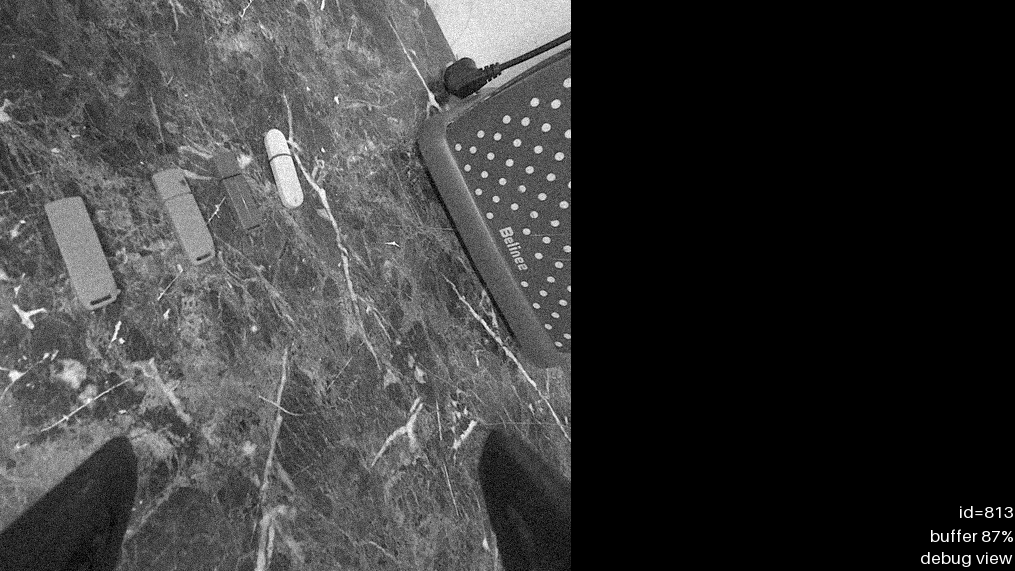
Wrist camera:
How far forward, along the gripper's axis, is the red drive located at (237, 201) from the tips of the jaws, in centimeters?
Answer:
17.5
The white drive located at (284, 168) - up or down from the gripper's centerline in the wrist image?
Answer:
up
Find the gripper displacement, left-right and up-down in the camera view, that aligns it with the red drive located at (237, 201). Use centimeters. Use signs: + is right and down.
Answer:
[-5.3, -0.3]
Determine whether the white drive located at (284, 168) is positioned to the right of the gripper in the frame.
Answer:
No.
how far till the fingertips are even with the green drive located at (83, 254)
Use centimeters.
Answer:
10.8
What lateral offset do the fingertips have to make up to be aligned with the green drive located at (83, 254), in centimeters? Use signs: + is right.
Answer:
-12.5
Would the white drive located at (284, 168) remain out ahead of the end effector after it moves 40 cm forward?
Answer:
No.
